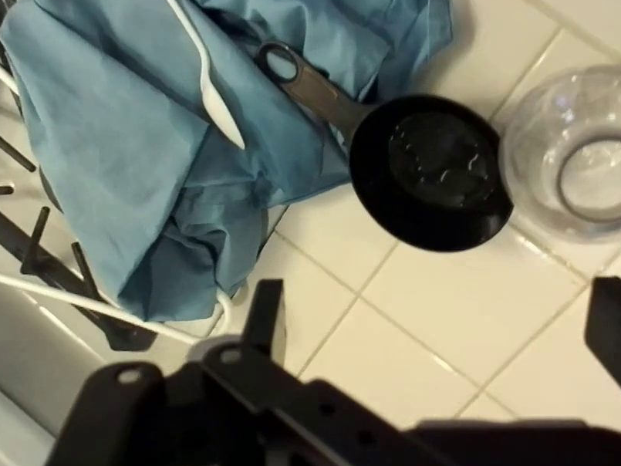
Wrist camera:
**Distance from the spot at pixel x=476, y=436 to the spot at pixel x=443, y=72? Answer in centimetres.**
29.5 cm

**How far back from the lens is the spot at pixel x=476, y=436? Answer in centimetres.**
9.3 cm

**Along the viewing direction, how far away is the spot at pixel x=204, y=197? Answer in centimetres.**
37.0 cm

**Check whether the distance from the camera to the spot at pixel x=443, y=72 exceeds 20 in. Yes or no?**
No

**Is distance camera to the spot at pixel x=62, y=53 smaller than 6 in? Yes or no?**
No

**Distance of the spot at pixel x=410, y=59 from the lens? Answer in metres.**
0.341 m

